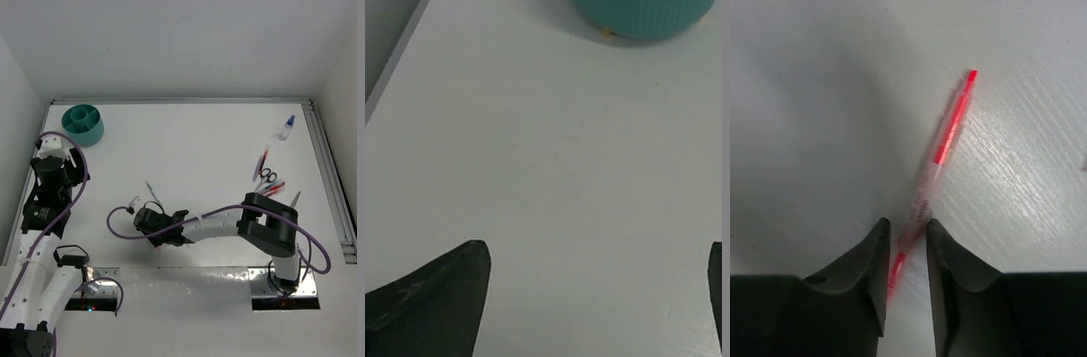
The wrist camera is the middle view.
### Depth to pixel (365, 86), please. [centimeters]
54 centimeters

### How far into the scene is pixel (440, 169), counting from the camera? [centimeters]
42 centimeters

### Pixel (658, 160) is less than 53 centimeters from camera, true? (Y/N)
Y

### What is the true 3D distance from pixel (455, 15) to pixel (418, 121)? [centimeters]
11 centimeters

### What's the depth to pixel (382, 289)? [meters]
0.11 meters

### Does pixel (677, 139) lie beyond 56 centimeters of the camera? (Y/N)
N

